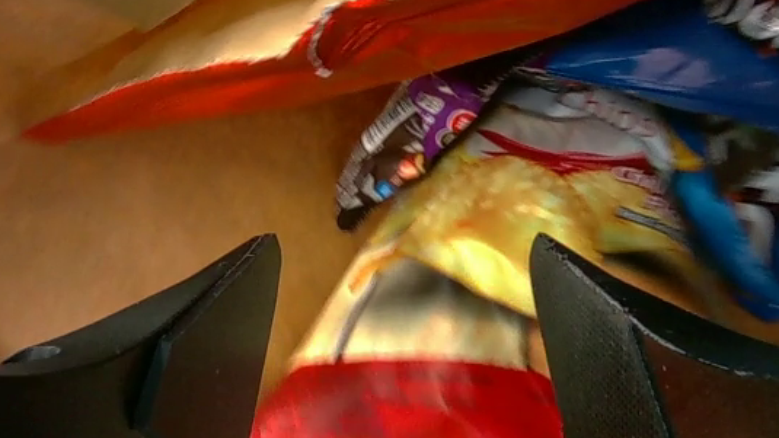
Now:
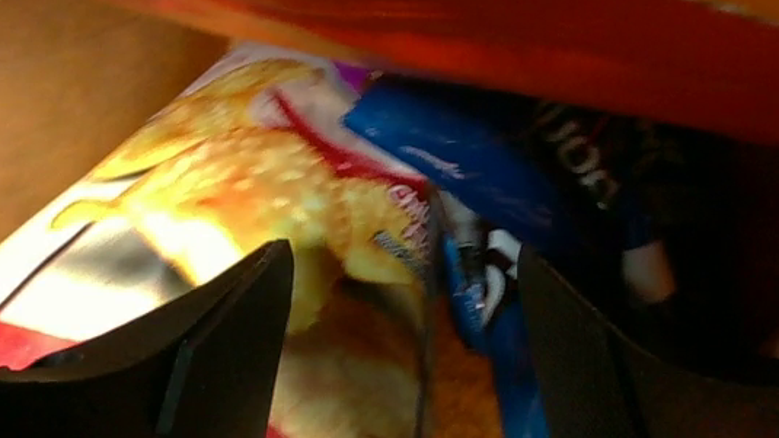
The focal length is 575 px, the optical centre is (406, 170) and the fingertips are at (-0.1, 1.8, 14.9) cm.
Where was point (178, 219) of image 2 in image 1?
[445, 245]
